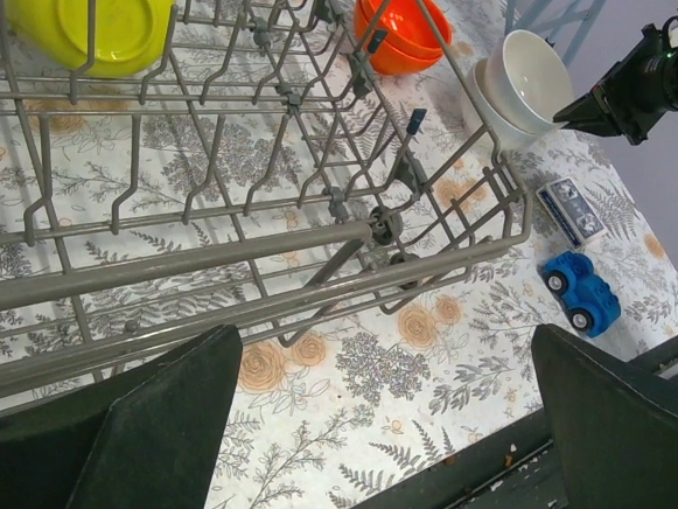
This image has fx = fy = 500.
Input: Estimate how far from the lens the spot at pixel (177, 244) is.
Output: Roughly 15.1 inches.
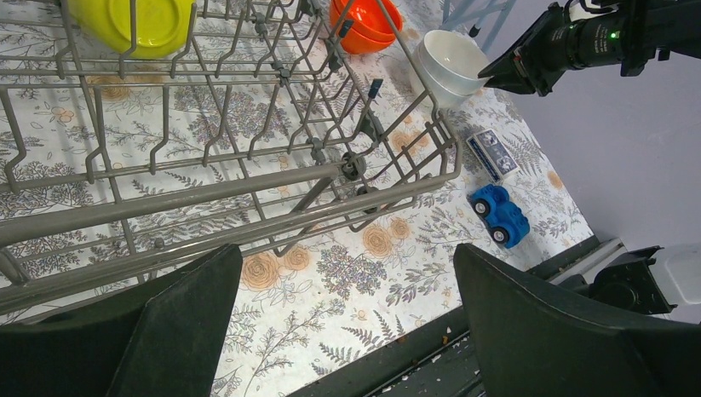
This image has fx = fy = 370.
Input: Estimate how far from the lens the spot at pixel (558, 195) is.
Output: Roughly 27.1 inches.
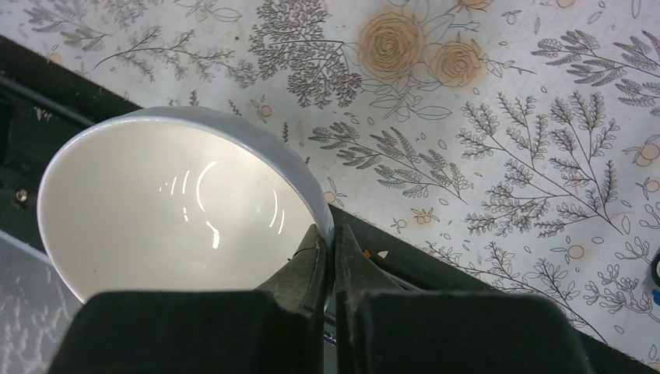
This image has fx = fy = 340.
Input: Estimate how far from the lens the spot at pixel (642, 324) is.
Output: Roughly 8.2 inches.
